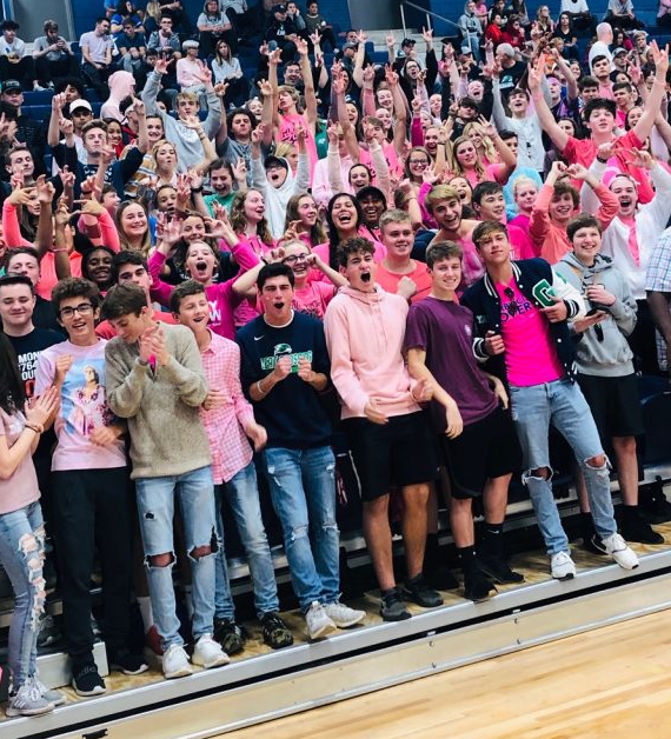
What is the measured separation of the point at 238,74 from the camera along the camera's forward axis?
11.7 m

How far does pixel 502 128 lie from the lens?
8.70 meters

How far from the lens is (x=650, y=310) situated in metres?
5.64

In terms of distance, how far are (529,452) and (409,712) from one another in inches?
53.1

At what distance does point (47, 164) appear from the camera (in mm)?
7946

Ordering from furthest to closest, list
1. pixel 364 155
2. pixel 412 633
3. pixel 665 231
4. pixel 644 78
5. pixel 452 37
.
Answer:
pixel 452 37, pixel 644 78, pixel 364 155, pixel 665 231, pixel 412 633

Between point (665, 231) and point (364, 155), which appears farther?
point (364, 155)

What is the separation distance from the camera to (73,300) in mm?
4417

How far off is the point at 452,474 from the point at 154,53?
781 cm

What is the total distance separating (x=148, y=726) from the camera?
414 cm

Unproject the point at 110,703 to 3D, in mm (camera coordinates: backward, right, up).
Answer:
(-4124, -831, -1230)

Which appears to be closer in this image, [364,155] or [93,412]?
[93,412]

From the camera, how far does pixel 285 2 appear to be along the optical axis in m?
13.8

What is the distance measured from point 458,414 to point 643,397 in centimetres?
168

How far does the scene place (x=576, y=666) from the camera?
14.5 feet

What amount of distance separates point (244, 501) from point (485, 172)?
2.95 metres

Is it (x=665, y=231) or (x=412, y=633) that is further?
(x=665, y=231)

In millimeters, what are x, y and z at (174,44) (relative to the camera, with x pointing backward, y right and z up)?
(-12212, -1770, 3586)

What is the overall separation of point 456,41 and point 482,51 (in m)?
0.96

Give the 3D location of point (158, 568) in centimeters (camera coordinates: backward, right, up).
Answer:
(-428, -68, -76)

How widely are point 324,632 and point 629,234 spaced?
2.72 meters

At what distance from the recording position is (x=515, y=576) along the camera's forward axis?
499 centimetres

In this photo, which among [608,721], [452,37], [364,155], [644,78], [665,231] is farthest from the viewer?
[452,37]
